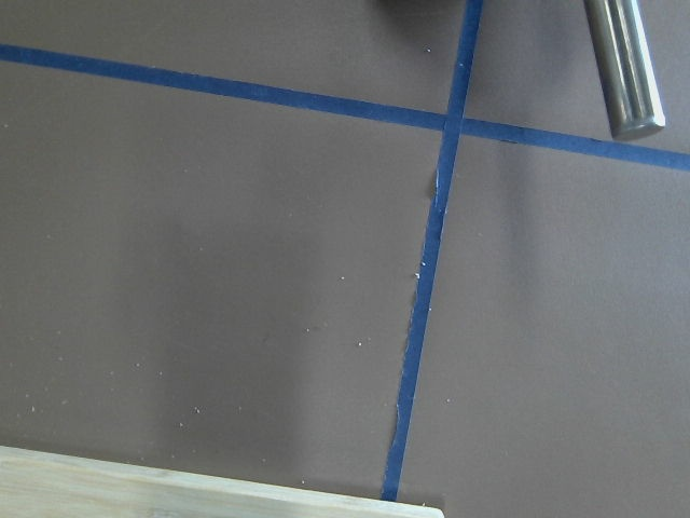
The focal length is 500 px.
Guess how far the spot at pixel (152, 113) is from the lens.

The spot at pixel (152, 113) sits about 31.0cm away.

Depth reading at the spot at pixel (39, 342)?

It's about 31.8cm away.

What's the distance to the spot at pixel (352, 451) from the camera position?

31.8cm.

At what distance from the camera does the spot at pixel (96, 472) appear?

30.7cm or so.

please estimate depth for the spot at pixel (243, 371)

Somewhere near 31.7cm.

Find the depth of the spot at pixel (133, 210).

Roughly 31.3cm.

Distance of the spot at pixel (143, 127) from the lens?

The depth is 31.1cm.

